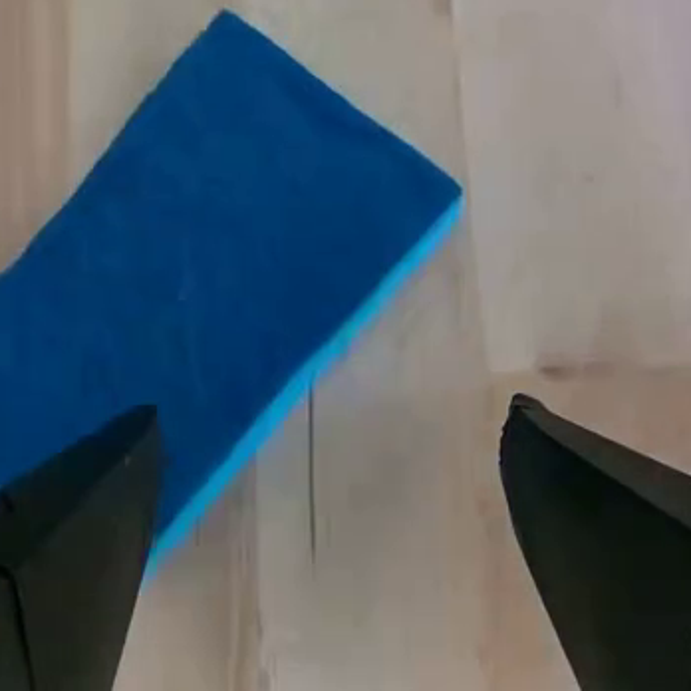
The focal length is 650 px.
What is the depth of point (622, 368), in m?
0.121
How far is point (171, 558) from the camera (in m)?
0.130
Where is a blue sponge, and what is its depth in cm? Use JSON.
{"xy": [255, 215], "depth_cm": 12.4}
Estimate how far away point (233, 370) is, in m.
0.120
